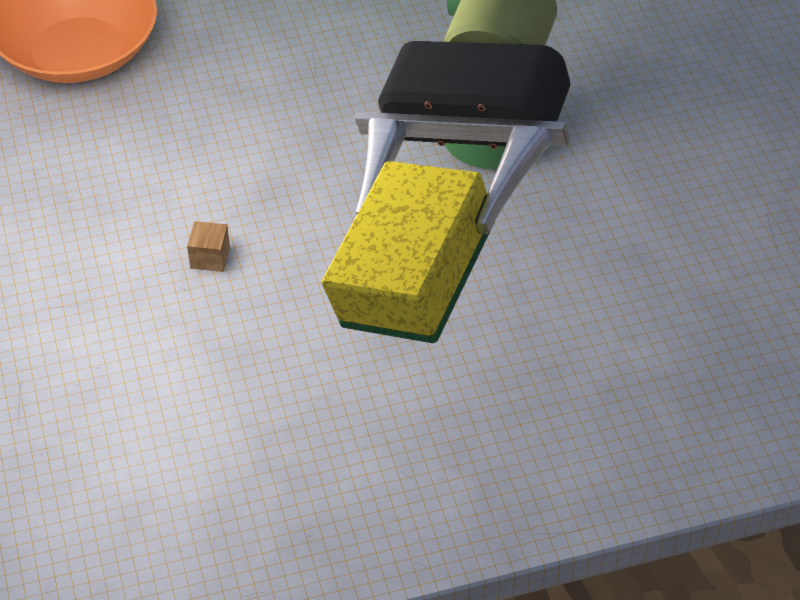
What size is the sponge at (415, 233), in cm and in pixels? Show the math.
Physical size ~ 10.3 cm
Edge pixels: (369, 331), (447, 169)
Size in pixels = sqrt((447 - 369)**2 + (331 - 169)**2) = 180 px
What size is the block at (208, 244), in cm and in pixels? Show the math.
Physical size ~ 3.4 cm
Edge pixels: (206, 269), (210, 223)
Size in pixels = sqrt((210 - 206)**2 + (269 - 223)**2) = 46 px
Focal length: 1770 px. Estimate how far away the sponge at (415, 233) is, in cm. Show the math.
Depth = focal length * physical size / size in pixels = 1770 * 10.3 / 180 = 101.3 cm
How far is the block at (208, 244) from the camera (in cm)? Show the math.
Depth = focal length * physical size / size in pixels = 1770 * 3.4 / 46 = 130.8 cm
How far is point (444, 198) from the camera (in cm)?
99.5
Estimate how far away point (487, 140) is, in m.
1.05
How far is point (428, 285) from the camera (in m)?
0.96
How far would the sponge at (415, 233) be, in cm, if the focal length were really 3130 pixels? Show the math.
Depth = focal length * physical size / size in pixels = 3130 * 10.3 / 180 = 179.1 cm
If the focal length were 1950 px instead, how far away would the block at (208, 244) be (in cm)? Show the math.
Depth = focal length * physical size / size in pixels = 1950 * 3.4 / 46 = 144.1 cm
